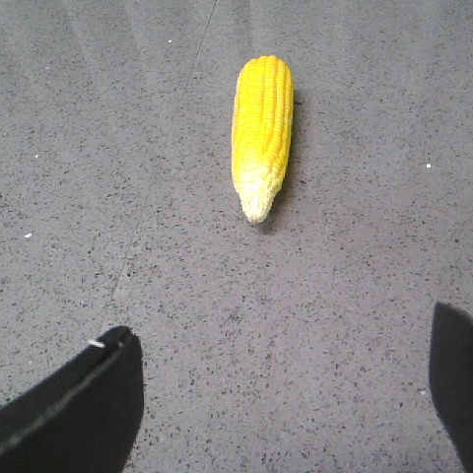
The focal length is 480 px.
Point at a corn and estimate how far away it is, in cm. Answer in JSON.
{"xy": [264, 98], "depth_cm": 39.5}
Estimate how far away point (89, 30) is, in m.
0.566
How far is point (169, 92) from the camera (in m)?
0.482
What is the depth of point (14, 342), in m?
0.306
